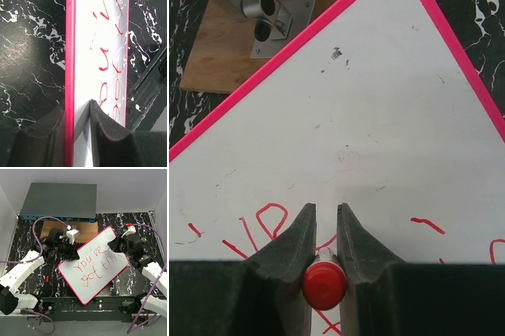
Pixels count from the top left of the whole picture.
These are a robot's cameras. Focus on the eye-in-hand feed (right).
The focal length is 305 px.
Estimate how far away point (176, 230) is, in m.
0.21
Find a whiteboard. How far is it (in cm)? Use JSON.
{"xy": [369, 126], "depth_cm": 17.9}
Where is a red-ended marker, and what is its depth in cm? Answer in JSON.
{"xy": [324, 283], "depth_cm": 8.5}
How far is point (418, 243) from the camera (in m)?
0.21
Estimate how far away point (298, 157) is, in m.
0.19
